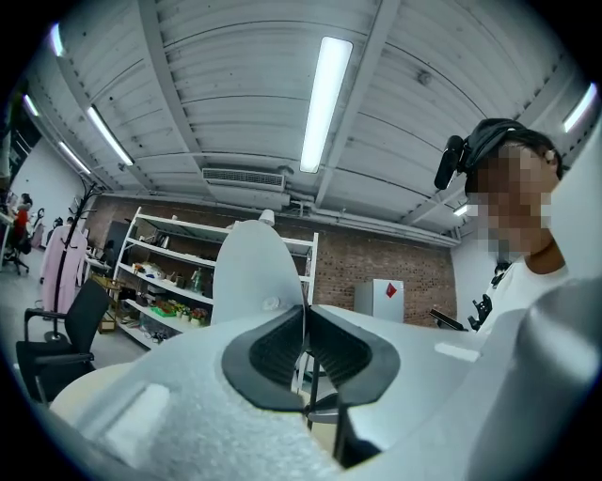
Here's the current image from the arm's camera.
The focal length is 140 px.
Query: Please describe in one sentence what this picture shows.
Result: The picture is a wide-angle view past a pale gripper with black ridged pads, showing a workshop-like room with a person whose face is pixelated, white shelves, a black chair and long ceiling lights.
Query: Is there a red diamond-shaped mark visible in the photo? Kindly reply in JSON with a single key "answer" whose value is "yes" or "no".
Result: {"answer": "yes"}
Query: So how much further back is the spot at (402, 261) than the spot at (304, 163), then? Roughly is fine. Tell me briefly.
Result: Around 3 feet, I think.
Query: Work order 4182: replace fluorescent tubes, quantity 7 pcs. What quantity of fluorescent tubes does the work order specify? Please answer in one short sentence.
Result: The work order specifies 7 pcs of fluorescent tubes.
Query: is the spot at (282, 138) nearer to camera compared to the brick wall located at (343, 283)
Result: yes
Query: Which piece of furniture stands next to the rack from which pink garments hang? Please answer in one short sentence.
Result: A black chair stands next to the rack of pink garments.
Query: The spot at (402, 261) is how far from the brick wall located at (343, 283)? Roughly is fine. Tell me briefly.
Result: Somewhere around 4 feet.
